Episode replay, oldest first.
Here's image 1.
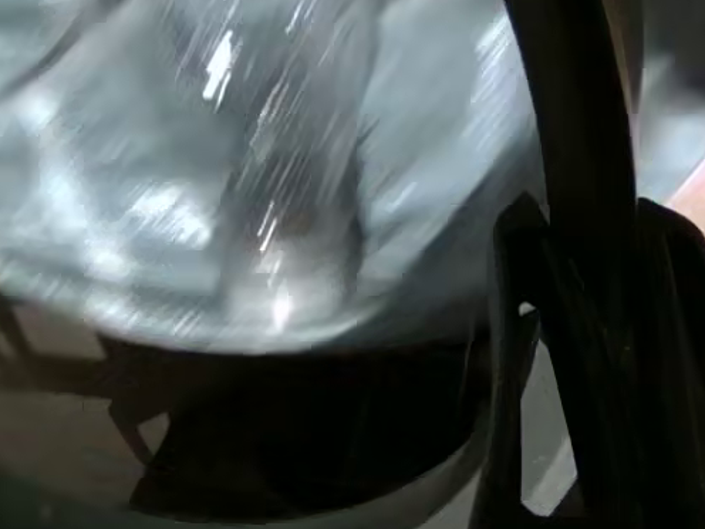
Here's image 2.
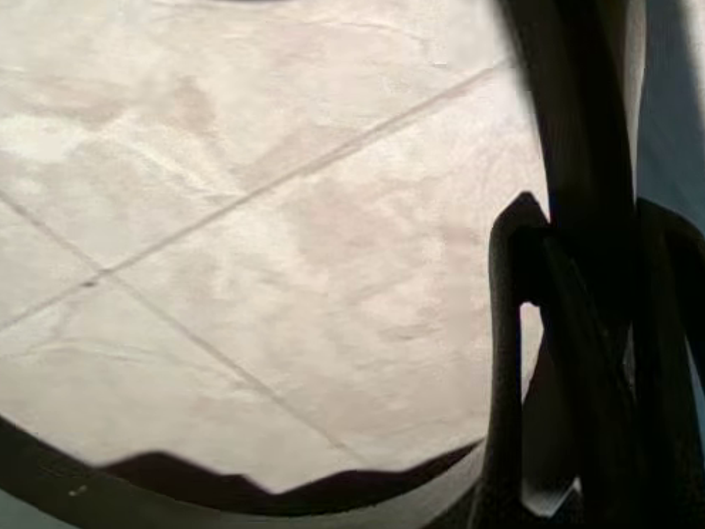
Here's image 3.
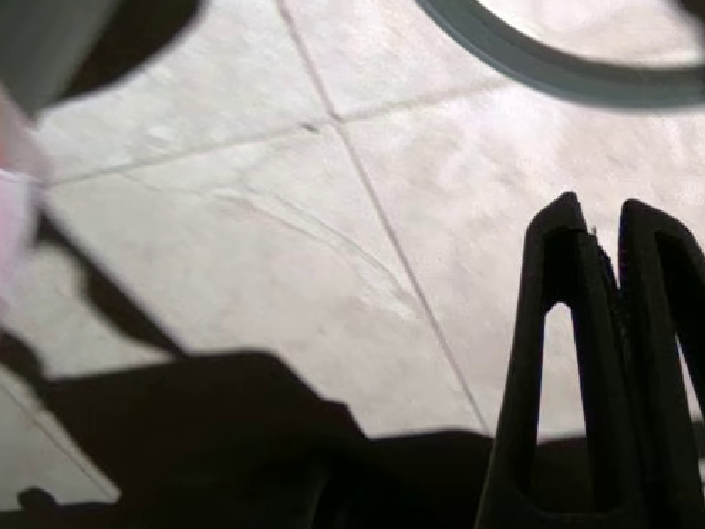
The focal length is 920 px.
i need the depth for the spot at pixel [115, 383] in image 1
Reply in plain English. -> In camera coordinates, the spot at pixel [115, 383] in image 1 has a depth of 886 millimeters.
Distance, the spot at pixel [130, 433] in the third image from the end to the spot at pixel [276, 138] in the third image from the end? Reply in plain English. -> The straight-line distance between the spot at pixel [130, 433] in the third image from the end and the spot at pixel [276, 138] in the third image from the end is 793 millimeters.
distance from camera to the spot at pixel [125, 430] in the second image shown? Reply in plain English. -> The camera is separated from the spot at pixel [125, 430] in the second image shown by 687 millimeters.
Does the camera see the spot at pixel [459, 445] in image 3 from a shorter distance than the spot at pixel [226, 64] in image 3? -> no
